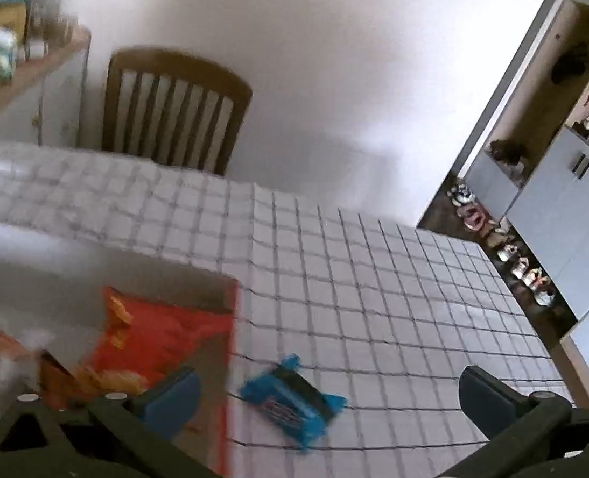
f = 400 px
What distance separates the blue snack packet at pixel [290, 403] from the camera in cm? Number only.
Answer:
33.4
Depth to the orange chip bag at pixel [156, 341], please. In cm, please. Number only.
Answer:
24.3
Quick one: depth of pixel [73, 77] in cm? Number only.
Answer:
93.6
What's the distance to pixel [393, 440] from the camera position in cm? Number only.
Answer:
36.3
